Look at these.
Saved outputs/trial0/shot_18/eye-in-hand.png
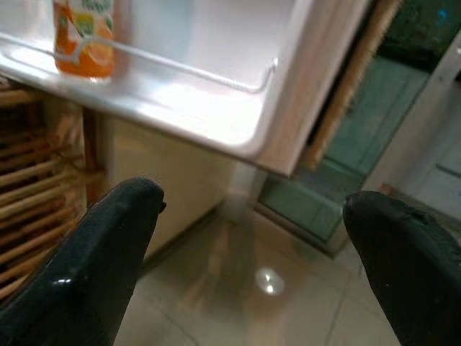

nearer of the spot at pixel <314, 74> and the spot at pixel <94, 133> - the spot at pixel <314, 74>
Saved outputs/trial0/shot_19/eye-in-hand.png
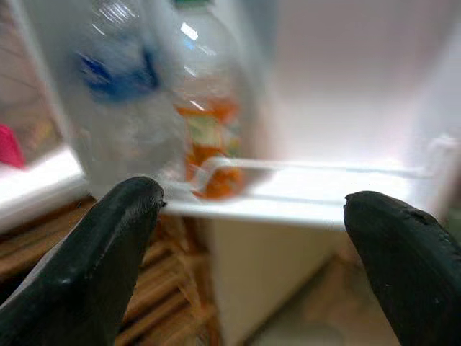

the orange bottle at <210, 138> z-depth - 22.9 cm
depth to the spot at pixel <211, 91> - 21.6 cm
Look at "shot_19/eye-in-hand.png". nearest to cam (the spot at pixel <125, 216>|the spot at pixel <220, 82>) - the spot at pixel <125, 216>
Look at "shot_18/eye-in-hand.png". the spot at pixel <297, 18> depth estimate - 22.9 cm
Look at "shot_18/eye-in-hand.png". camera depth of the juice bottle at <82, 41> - 27.6 cm
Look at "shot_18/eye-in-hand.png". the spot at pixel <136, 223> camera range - 8.1 cm
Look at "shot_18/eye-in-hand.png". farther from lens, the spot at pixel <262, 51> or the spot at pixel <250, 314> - the spot at pixel <250, 314>
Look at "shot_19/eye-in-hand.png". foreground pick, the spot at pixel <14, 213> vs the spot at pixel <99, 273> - the spot at pixel <99, 273>
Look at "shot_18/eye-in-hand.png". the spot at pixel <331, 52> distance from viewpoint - 26.7 cm
